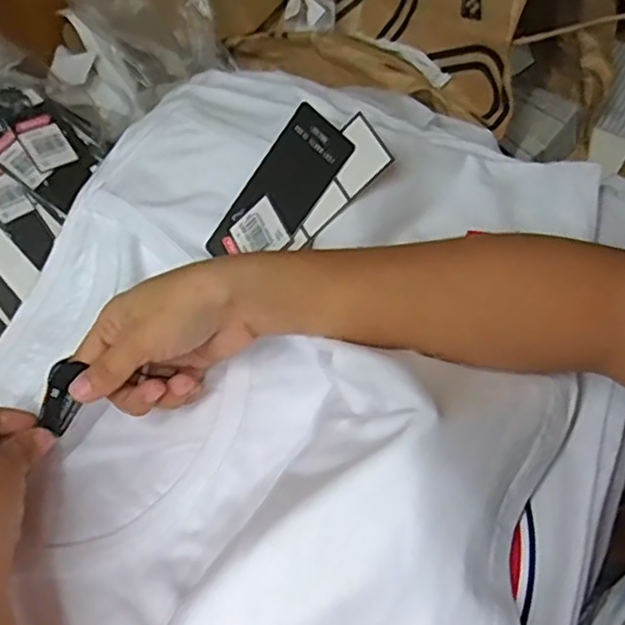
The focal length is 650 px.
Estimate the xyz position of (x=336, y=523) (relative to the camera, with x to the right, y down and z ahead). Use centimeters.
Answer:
(1.1, 9.1, 27.5)

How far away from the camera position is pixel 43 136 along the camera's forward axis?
1.801 feet

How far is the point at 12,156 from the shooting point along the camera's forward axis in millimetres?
536

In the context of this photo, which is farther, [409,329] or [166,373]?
[166,373]

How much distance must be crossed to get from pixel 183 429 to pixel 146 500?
0.144ft

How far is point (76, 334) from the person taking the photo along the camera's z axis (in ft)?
1.314

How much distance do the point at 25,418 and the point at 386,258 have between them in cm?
20.3

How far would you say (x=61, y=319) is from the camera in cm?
41.2

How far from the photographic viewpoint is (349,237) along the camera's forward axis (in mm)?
369

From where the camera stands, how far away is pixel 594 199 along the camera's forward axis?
14.28 inches

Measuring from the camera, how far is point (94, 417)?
1.249ft

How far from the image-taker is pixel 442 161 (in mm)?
376

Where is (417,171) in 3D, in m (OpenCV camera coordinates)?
(0.061, -0.081, 0.374)

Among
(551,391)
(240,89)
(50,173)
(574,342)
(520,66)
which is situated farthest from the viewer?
(520,66)

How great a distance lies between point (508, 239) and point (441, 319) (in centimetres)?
5.7

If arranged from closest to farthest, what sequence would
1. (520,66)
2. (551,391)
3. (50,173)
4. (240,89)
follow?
1. (551,391)
2. (240,89)
3. (50,173)
4. (520,66)

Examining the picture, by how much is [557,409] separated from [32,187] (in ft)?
1.416

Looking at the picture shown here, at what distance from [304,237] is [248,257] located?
50 millimetres

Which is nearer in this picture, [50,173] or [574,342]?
[574,342]

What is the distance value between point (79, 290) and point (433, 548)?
268 mm

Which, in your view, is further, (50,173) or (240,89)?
(50,173)

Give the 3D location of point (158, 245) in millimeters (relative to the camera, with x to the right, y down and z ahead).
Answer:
(-94, -41, 414)

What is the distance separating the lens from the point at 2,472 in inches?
11.58
